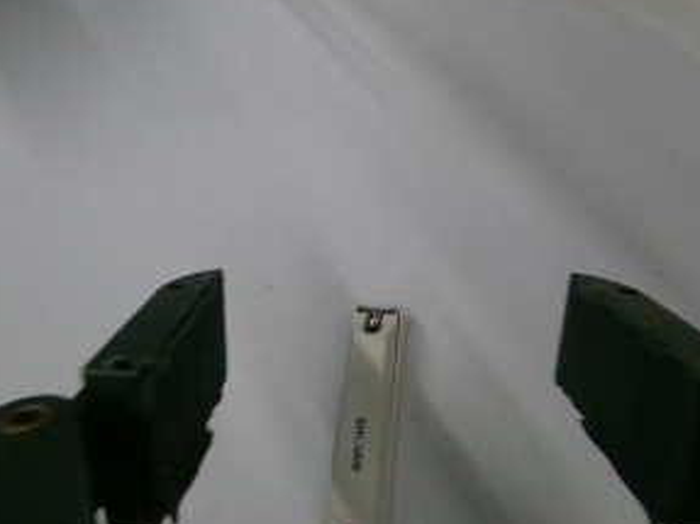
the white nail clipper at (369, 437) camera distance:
131 mm
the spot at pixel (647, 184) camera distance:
147 mm
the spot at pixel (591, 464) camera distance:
121 mm
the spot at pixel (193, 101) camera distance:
187 mm
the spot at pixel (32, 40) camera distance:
216 mm
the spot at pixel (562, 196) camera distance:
150 mm
